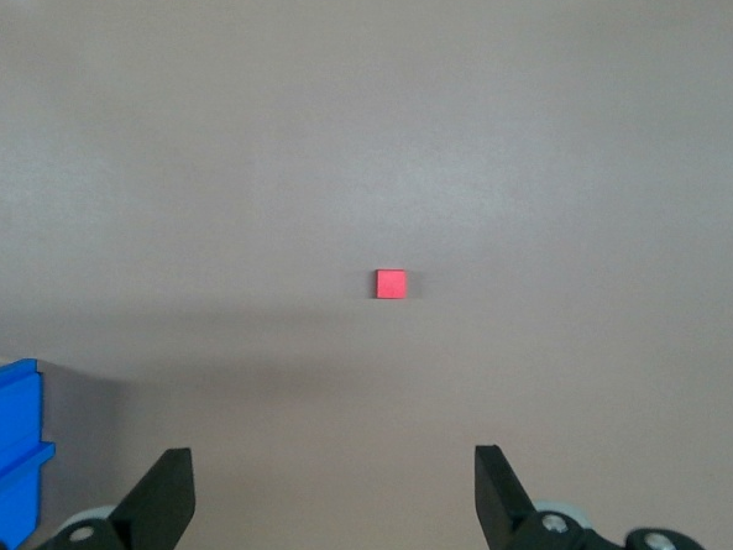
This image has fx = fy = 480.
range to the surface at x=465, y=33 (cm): 62
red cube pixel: x=391, y=284
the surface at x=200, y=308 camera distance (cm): 65
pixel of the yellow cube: Not found
